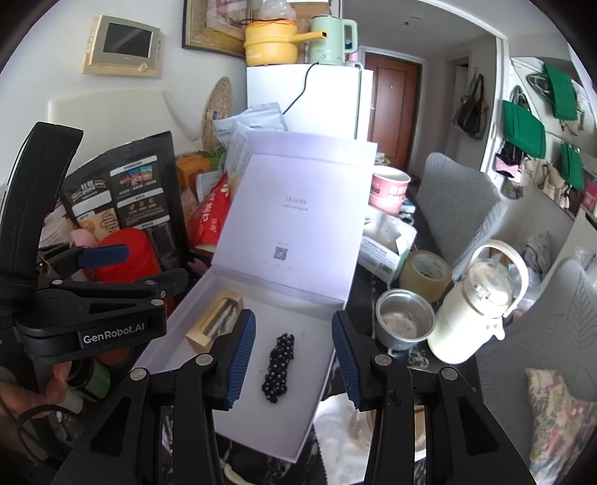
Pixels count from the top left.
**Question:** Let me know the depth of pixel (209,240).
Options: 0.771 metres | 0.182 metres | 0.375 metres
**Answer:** 0.375 metres

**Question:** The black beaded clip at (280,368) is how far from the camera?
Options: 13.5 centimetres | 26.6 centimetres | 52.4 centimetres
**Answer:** 26.6 centimetres

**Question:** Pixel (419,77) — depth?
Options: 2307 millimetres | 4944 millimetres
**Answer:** 2307 millimetres

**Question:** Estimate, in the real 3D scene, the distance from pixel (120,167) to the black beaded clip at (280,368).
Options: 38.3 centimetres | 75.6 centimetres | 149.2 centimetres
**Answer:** 38.3 centimetres

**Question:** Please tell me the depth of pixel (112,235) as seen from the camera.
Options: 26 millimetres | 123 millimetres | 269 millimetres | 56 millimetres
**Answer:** 269 millimetres

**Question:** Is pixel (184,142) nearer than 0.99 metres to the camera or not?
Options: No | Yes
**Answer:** Yes

